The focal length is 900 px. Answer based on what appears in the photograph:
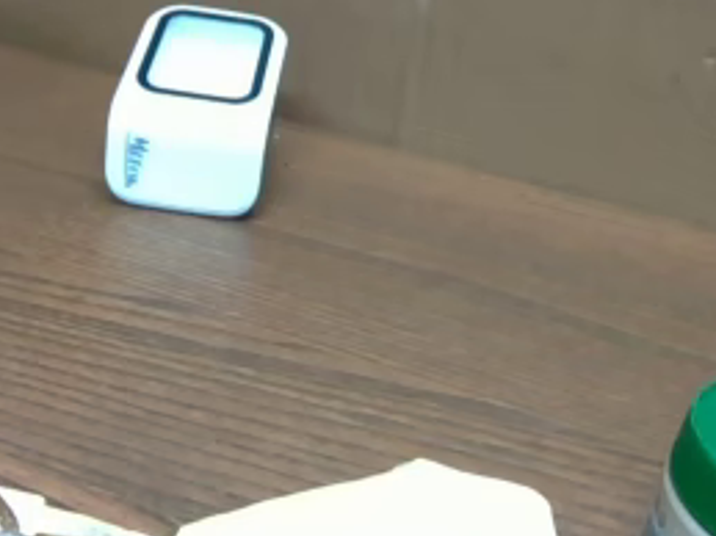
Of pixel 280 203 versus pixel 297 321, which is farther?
pixel 280 203

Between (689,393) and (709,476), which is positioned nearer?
(709,476)

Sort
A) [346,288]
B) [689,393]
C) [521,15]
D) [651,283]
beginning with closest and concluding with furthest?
[689,393] → [346,288] → [651,283] → [521,15]

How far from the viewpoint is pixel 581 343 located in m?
0.464

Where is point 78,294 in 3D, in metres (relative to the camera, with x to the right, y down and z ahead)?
(-0.134, 0.012, 0.441)

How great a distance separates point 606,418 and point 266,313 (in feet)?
0.552

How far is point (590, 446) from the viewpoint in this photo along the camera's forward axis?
0.397m

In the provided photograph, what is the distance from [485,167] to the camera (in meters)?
0.634

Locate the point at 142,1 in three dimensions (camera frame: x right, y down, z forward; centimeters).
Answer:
(-16.3, -20.3, 66.9)

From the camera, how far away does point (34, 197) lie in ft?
1.685

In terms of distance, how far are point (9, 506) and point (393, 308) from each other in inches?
8.90

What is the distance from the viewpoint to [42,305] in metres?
0.431

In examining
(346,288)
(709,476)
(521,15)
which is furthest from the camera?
(521,15)

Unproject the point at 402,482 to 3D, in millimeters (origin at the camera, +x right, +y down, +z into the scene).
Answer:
(13, 62, 268)

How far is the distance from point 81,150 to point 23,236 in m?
0.113

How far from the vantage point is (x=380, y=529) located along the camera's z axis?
0.827 feet

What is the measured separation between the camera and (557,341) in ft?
1.521

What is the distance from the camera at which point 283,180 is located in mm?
575

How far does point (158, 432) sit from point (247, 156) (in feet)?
0.605

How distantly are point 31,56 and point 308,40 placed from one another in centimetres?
23.1

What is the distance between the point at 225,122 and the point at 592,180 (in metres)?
0.264

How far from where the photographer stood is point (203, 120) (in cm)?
49.7

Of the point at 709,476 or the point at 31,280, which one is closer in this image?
the point at 709,476
